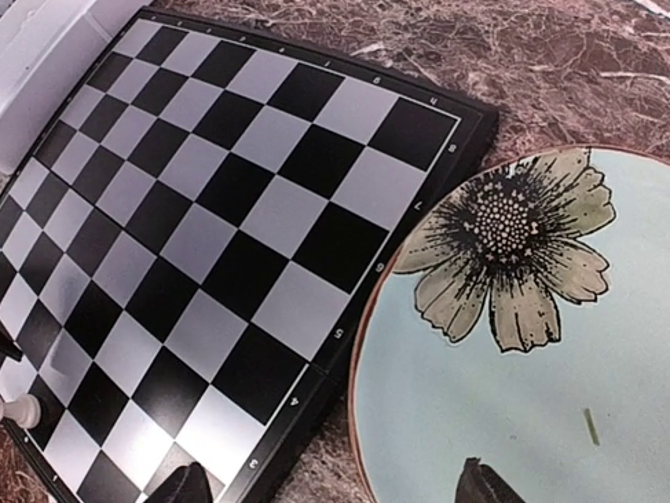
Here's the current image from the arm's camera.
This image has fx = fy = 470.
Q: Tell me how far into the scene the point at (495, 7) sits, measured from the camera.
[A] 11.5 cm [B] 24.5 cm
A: [B] 24.5 cm
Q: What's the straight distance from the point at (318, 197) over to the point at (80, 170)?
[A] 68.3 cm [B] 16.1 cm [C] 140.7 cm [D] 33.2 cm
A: [B] 16.1 cm
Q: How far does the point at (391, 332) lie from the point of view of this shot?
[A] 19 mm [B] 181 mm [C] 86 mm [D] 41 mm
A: [B] 181 mm
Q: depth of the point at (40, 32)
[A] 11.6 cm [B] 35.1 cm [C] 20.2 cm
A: [B] 35.1 cm
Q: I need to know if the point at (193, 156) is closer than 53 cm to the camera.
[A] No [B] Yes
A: [B] Yes
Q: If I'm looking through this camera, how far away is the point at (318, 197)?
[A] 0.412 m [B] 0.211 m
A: [B] 0.211 m
